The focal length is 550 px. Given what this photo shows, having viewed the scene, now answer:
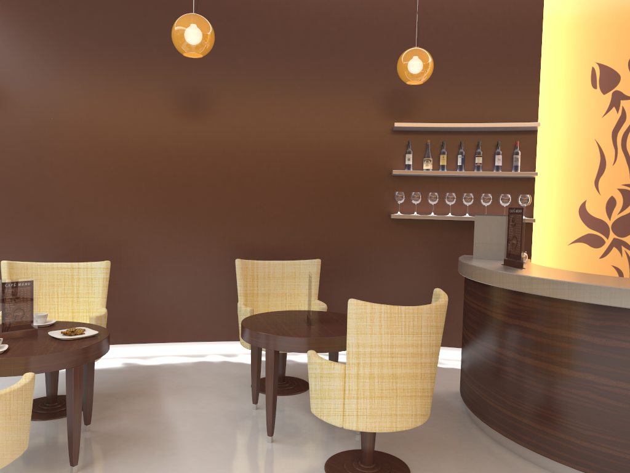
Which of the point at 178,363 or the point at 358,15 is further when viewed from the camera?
the point at 358,15

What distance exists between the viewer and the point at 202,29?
3.72m

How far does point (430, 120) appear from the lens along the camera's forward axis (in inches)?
211

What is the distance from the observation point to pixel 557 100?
5.78 meters

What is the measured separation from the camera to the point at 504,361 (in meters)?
3.35

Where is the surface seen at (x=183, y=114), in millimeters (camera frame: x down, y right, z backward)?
(-1163, -1263, -5221)

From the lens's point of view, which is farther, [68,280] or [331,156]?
[331,156]

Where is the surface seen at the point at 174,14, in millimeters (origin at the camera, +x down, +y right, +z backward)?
(-2093, -1327, -5150)

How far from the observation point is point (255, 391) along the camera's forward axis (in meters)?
3.88

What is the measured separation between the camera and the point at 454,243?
17.7 feet

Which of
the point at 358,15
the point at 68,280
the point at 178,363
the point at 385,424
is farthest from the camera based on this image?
the point at 358,15

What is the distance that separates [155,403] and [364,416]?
1.92m

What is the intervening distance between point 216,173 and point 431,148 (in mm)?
2124

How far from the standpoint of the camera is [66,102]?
4.94 m

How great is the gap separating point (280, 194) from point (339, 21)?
5.90 feet

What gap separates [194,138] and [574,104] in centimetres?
393

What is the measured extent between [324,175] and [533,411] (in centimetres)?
305

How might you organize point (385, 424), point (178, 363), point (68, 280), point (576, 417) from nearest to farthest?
point (385, 424) < point (576, 417) < point (68, 280) < point (178, 363)

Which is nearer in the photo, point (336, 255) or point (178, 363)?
point (178, 363)

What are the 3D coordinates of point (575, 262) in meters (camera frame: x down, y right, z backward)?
(0.28, 2.74, -5.75)

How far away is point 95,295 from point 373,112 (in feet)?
10.1

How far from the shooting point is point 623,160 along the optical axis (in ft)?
18.1

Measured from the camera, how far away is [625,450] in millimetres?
2760
